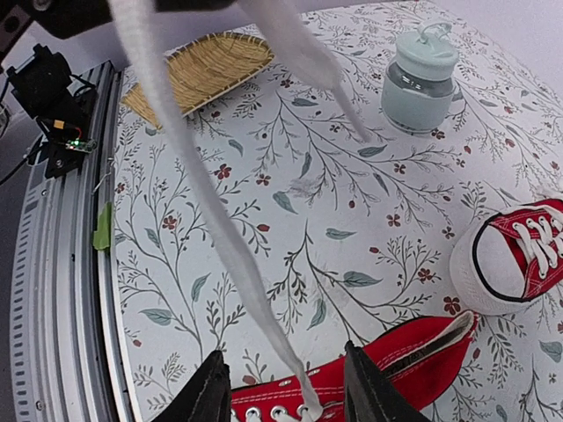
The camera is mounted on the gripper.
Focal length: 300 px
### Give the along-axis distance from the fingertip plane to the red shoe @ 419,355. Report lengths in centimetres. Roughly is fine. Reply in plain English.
Looking down the gripper's axis, the fingertips are behind the red shoe @ 419,355 by 4 centimetres.

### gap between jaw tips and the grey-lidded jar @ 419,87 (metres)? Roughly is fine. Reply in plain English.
Measured from the fingertips, the grey-lidded jar @ 419,87 is 0.28 metres away.

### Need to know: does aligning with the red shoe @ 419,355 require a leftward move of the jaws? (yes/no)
no

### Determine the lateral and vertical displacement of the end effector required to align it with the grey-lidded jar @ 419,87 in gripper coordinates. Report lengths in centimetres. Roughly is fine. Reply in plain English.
Aligning the claw with the grey-lidded jar @ 419,87 in the gripper's frame takes 14 centimetres to the right and 9 centimetres up.

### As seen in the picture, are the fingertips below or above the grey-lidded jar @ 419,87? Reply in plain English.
The fingertips appear below the grey-lidded jar @ 419,87 in the picture.

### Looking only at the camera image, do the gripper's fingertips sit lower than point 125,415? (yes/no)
No.

